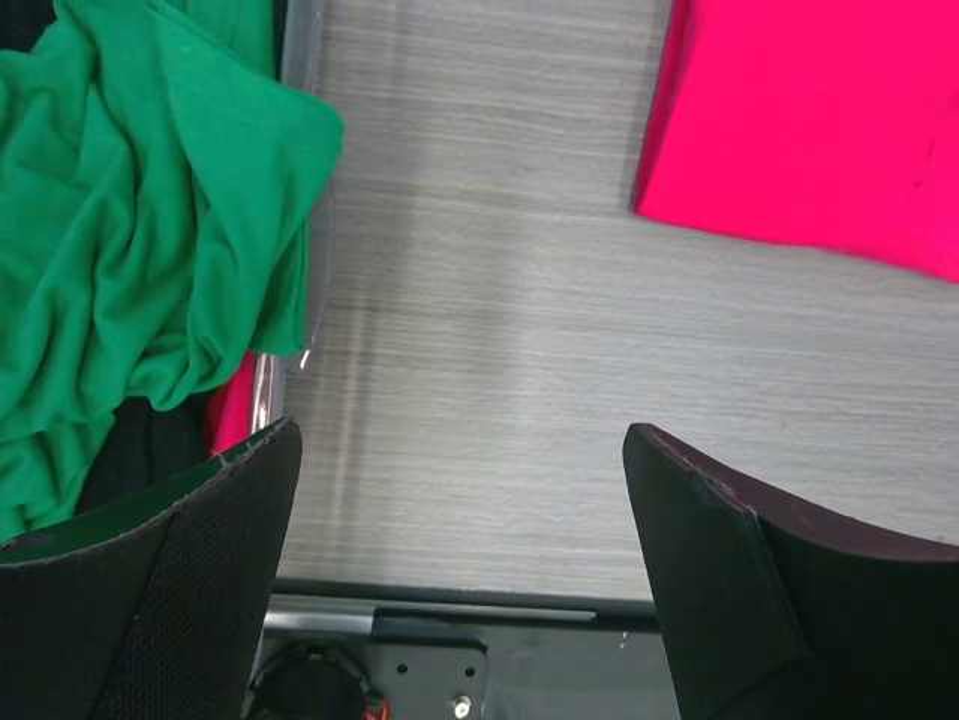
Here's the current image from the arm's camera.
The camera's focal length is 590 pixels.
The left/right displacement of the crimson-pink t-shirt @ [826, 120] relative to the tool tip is 19.6 centimetres right.
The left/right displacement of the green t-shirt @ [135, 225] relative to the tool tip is 13.5 centimetres left.
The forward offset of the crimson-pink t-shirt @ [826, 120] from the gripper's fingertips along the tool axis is 22.6 centimetres.
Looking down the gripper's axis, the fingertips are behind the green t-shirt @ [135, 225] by 11.3 centimetres.
